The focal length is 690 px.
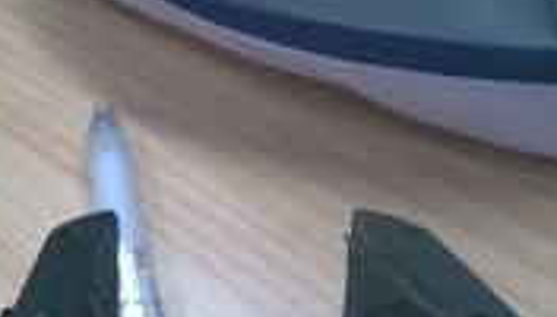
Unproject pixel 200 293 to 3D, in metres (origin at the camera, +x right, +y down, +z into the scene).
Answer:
(-0.017, 0.030, 0.151)

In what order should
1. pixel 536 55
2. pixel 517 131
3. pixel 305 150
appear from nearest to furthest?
1. pixel 536 55
2. pixel 517 131
3. pixel 305 150

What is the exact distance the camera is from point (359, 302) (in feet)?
0.299

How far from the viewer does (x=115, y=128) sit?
0.176m

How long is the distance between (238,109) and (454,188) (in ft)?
0.196

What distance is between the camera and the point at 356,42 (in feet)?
0.495

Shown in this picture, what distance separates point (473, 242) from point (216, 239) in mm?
57

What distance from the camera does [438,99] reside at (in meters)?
0.159

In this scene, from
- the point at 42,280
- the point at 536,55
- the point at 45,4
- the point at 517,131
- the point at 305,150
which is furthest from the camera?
the point at 45,4

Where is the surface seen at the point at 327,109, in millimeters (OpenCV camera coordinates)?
(12, -13, 190)

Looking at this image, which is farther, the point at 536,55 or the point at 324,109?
the point at 324,109

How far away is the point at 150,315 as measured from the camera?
5.49 inches

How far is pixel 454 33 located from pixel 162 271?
103mm

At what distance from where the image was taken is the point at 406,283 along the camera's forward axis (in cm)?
8.2

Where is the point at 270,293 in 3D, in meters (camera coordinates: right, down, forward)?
(-0.002, 0.030, 0.151)

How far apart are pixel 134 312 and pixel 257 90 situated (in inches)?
3.15

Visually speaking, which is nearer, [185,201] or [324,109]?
[185,201]

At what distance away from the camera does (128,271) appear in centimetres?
14.6

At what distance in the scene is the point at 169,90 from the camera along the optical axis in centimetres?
19.8

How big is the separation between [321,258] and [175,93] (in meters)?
0.069

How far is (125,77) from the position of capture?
203 millimetres

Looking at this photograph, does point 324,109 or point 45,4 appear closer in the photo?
point 324,109

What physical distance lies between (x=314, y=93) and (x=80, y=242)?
0.118 m
